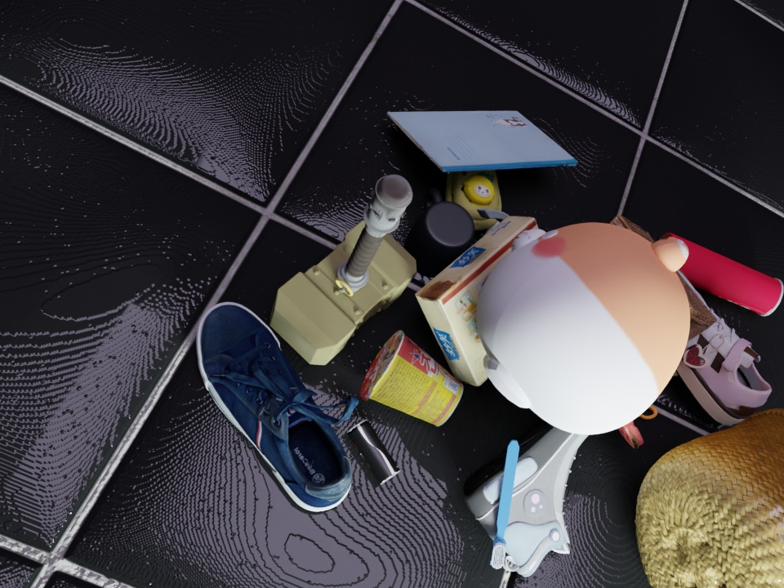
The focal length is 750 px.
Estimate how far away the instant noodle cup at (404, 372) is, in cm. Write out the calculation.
Edge pixels: (374, 359), (455, 410)
True size across the view ≈ 12.8 cm
Size in the image = √((455 - 374)² + (410 - 359)²) = 96 px
Distance = focal length · true size / size in the image = 750 · 12.8 / 96 = 100.0 cm
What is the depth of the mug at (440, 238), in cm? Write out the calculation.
Edge pixels: (461, 206), (417, 270)
True size across the view ≈ 11.4 cm
Size in the image = √((461 - 417)² + (270 - 206)²) = 78 px
Distance = focal length · true size / size in the image = 750 · 11.4 / 78 = 109.6 cm
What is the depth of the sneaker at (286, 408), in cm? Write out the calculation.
Edge pixels: (211, 307), (351, 484)
True size across the view ≈ 27.3 cm
Size in the image = √((351 - 211)² + (484 - 307)²) = 226 px
Distance = focal length · true size / size in the image = 750 · 27.3 / 226 = 90.6 cm
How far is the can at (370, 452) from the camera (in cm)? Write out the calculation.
Edge pixels: (356, 424), (390, 480)
True size across the view ≈ 8.5 cm
Size in the image = √((390 - 356)² + (480 - 424)²) = 66 px
Distance = focal length · true size / size in the image = 750 · 8.5 / 66 = 96.6 cm
